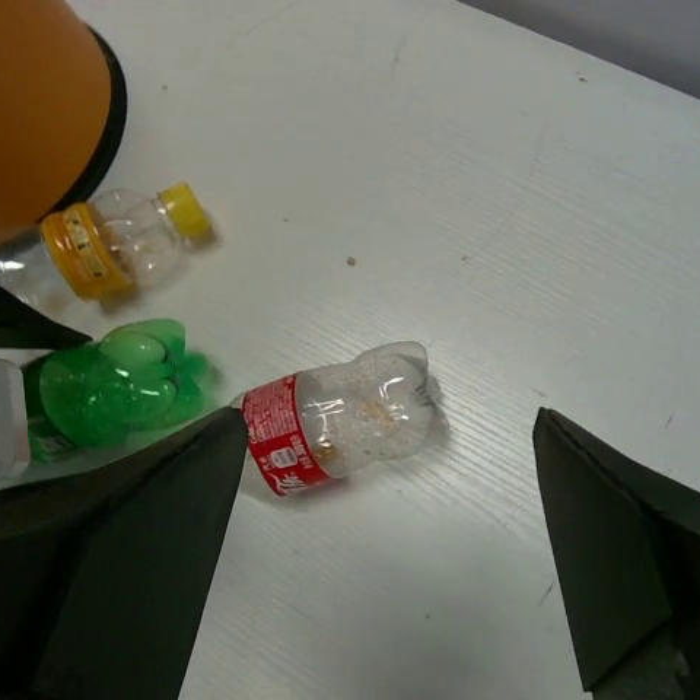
To line up with the yellow-capped bottle near x=115, y=244, the gripper should sidestep left.
Horizontal direction the green bottle near x=115, y=387 must be moved in the image to align with the gripper: right.
Vertical direction in the photo, the green bottle near x=115, y=387 to the yellow-capped bottle near x=115, y=244: up.
